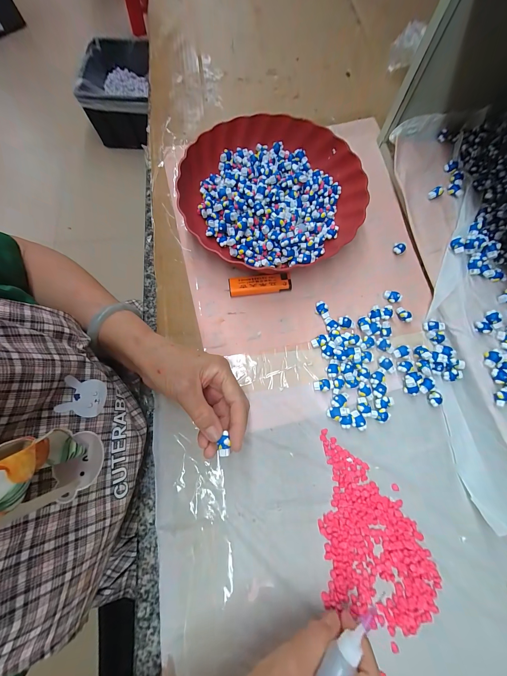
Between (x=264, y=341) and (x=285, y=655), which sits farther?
(x=264, y=341)

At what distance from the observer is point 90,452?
0.703ft

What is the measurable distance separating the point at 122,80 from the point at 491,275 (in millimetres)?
2373

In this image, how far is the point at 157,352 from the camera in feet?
0.797

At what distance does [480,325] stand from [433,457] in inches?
6.52

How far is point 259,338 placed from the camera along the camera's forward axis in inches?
12.52

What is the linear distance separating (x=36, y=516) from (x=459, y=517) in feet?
1.261

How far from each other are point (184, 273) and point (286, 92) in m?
0.499

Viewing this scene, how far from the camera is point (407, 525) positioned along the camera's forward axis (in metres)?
0.261

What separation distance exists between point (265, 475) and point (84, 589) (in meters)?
0.169

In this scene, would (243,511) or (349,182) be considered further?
(349,182)

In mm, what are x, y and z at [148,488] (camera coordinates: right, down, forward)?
(-116, 166, 278)

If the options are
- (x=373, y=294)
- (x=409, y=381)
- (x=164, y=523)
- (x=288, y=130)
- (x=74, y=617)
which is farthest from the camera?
(x=288, y=130)

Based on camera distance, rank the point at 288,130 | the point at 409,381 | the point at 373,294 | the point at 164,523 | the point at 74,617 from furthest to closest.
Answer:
1. the point at 288,130
2. the point at 373,294
3. the point at 409,381
4. the point at 164,523
5. the point at 74,617

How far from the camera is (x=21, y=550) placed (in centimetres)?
16.5

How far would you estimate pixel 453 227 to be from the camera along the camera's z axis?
345mm

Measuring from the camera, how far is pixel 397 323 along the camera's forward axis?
328 millimetres

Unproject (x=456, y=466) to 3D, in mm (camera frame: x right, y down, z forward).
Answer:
(225, 142, 279)

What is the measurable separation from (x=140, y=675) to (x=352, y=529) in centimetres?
24.0

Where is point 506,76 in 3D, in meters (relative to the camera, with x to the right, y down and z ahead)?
(0.357, -0.368, 0.355)

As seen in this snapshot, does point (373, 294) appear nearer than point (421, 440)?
No

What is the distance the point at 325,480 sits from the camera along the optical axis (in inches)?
10.77

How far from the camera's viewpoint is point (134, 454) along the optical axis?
245mm
